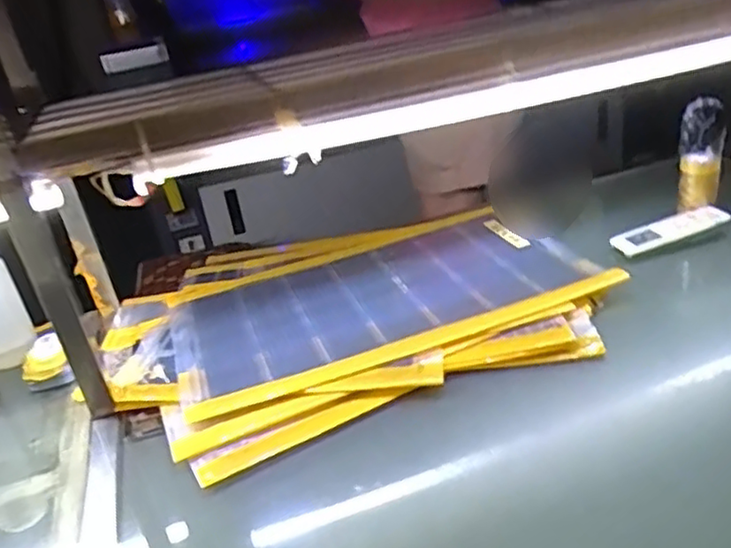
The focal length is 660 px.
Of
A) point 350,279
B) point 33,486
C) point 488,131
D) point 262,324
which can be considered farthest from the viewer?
point 488,131

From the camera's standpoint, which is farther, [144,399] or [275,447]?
[144,399]

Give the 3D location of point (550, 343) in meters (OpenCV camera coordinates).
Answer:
(0.209, 0.078, 0.749)

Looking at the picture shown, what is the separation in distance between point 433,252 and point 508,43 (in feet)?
1.043

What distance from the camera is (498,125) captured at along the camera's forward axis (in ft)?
4.314

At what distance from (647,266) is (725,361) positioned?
0.176 metres

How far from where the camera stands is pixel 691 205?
37.88 inches

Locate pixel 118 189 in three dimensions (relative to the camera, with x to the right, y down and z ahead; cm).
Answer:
(-25.9, -8.8, 69.4)

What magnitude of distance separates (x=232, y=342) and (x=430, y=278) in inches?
11.24

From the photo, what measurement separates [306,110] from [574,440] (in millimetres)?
647

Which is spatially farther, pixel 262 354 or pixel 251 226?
pixel 251 226

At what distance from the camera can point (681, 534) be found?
0.909 meters

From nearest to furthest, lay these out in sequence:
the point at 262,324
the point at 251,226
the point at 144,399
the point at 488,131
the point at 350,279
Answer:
the point at 144,399, the point at 262,324, the point at 350,279, the point at 488,131, the point at 251,226

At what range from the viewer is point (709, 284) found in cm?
100.0

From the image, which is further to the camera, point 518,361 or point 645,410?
point 645,410

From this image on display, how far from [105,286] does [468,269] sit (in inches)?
20.21

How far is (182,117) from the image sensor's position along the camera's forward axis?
2.223ft

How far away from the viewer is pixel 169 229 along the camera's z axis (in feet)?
5.925

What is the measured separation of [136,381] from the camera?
0.775 metres

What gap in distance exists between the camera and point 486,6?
1.363 metres

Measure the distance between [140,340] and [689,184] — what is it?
31.38 inches

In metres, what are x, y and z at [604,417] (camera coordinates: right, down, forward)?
(0.363, 0.218, 1.007)

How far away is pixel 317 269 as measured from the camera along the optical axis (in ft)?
3.341
